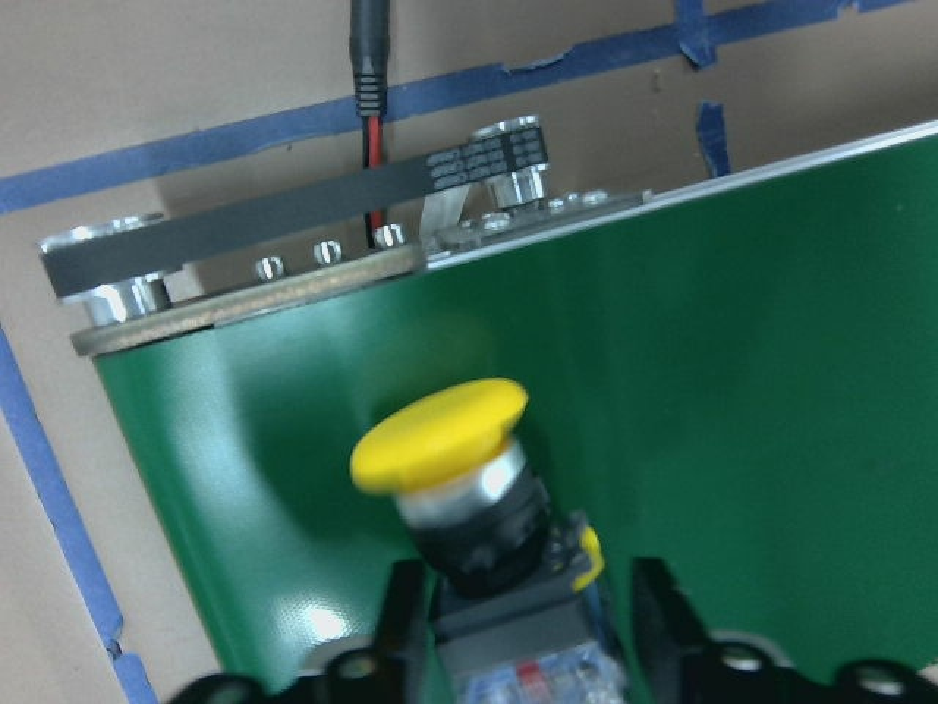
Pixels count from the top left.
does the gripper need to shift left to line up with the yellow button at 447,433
Yep.
